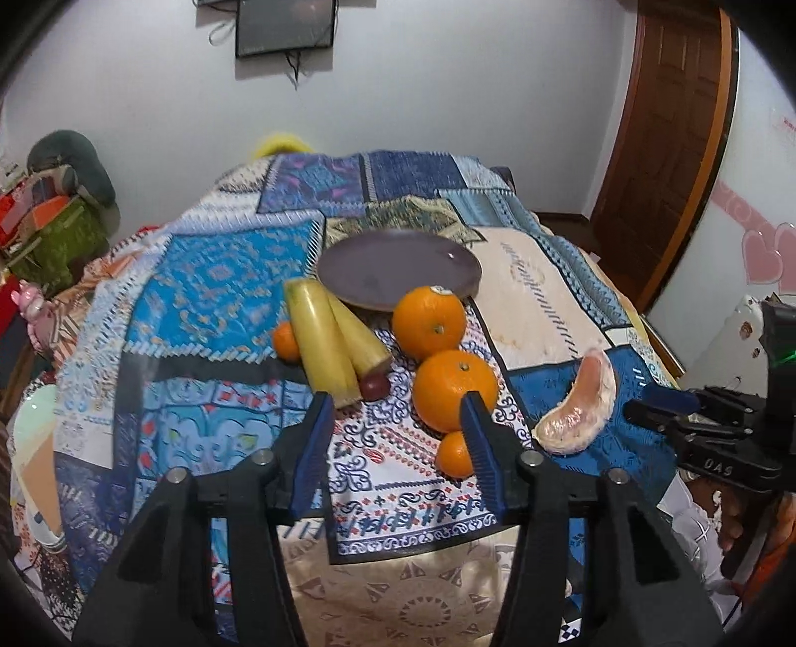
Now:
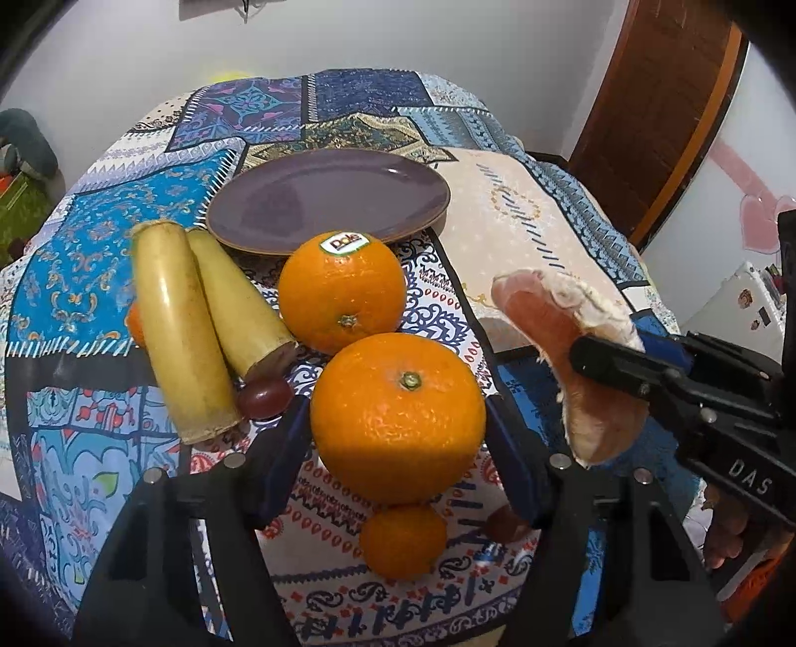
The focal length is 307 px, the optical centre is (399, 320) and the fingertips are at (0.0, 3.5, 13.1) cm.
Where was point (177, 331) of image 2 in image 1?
[329, 344]
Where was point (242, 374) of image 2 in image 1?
[363, 372]
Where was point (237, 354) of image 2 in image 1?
[360, 361]
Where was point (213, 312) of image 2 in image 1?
[344, 336]
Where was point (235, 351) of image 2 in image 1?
[359, 359]
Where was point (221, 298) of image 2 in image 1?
[348, 328]
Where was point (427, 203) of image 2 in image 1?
[467, 280]
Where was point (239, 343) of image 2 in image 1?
[361, 355]
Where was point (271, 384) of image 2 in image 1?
[377, 381]
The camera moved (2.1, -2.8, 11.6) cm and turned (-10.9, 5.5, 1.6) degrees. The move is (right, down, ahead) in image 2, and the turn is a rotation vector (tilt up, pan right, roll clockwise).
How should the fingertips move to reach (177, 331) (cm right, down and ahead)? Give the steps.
In image 1: (329, 344)
Lens distortion: too large to triangulate
Estimated depth ≈ 10.7 cm
Right of the camera ≈ -9.6 cm
Down from the camera ≈ 0.5 cm
From the fingertips = (right, down, depth) − fingertips = (-9.6, 0.5, 10.7) − (0.0, 3.5, 13.1) = (-9.6, -3.0, -2.4) cm
Between the fingers? no
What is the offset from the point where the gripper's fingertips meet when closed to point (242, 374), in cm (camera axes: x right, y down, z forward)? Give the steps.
In image 1: (363, 372)
Lens distortion: too large to triangulate
Estimated depth ≈ 12.7 cm
Right of the camera ≈ -7.3 cm
Down from the camera ≈ 2.5 cm
From the fingertips = (right, down, depth) − fingertips = (-7.3, 2.5, 12.7) − (0.0, 3.5, 13.1) = (-7.3, -1.0, -0.4) cm
Between the fingers? no
